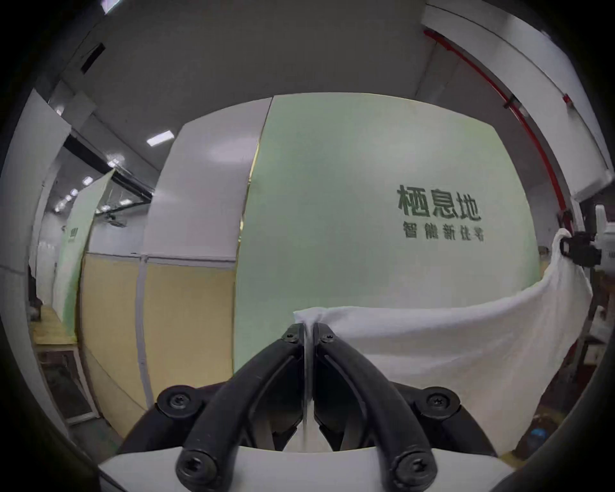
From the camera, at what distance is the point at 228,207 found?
0.465 m

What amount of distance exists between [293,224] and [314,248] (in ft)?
0.257

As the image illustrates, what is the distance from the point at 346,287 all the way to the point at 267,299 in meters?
0.182

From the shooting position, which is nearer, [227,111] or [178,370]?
[178,370]

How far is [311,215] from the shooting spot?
0.447 m

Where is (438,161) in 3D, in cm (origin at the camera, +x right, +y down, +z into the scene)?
(45.6, -29.8, 48.4)

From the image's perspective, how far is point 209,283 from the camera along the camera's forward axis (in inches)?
16.37

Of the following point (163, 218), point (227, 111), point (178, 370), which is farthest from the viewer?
point (227, 111)

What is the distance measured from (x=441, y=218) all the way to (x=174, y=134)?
1.113 m

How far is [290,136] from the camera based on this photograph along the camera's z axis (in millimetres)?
515

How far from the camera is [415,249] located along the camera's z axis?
419 mm

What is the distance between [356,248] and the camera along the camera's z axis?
1.393ft

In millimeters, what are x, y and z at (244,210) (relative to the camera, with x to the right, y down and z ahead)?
(-167, -95, 456)

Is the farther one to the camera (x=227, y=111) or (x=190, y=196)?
(x=227, y=111)

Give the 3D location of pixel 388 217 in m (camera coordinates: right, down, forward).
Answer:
(0.209, -0.077, 0.442)

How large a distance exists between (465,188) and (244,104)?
913mm

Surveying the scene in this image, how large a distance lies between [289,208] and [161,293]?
0.452 metres

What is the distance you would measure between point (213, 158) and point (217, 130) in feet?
0.526

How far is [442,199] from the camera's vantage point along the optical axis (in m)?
0.451

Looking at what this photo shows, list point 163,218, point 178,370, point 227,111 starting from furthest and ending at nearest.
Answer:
point 227,111, point 163,218, point 178,370

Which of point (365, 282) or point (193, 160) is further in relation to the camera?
point (193, 160)

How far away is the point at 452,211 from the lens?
0.442 m

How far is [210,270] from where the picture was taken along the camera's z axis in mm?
423
